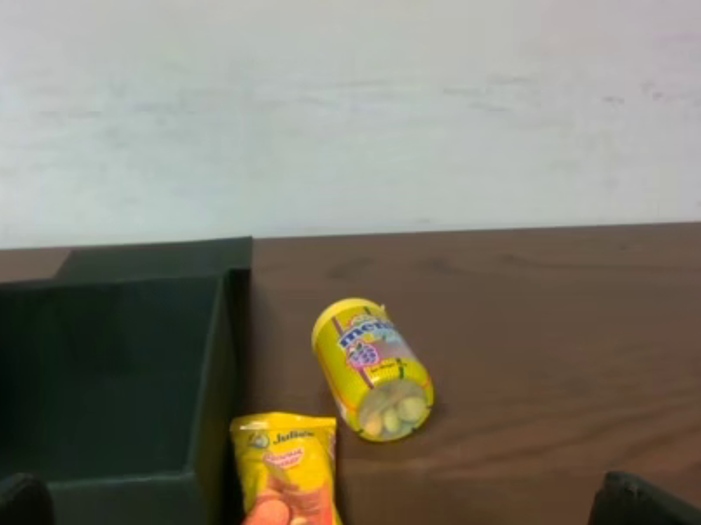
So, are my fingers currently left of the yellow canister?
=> yes
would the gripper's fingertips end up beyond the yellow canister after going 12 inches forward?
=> yes
